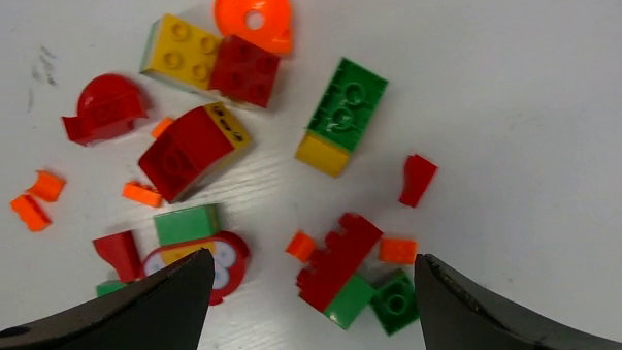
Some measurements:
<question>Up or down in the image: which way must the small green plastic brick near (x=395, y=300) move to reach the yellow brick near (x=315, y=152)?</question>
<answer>up</answer>
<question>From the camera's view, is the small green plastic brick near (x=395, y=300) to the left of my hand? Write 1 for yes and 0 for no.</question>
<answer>0</answer>
